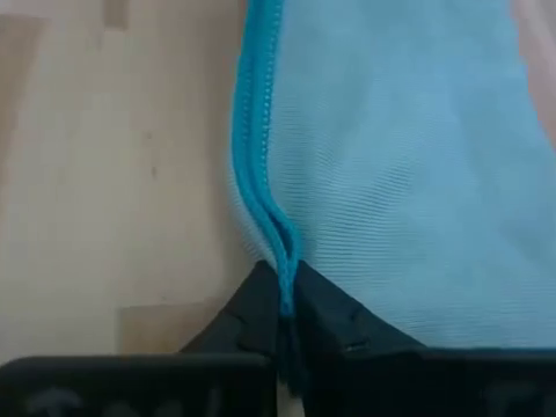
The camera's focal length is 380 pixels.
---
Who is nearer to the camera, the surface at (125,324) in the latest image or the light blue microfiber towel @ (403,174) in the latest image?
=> The surface at (125,324) in the latest image
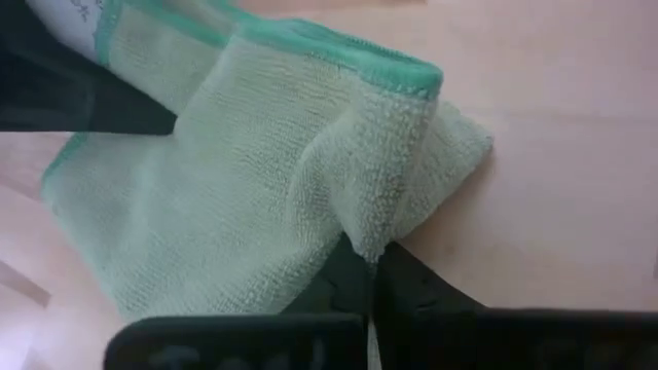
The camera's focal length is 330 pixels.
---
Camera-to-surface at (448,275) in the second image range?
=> 10.5 cm
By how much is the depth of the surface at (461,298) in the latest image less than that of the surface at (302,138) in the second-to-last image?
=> 7.4 cm
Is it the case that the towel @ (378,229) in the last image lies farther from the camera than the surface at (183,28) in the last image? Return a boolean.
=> False
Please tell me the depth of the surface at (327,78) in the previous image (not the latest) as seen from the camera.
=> 15.2 cm
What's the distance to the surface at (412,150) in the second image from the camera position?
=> 9.6 cm
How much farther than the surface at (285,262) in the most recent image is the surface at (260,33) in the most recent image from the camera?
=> 2.3 cm
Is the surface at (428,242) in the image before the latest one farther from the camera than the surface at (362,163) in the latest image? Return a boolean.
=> True
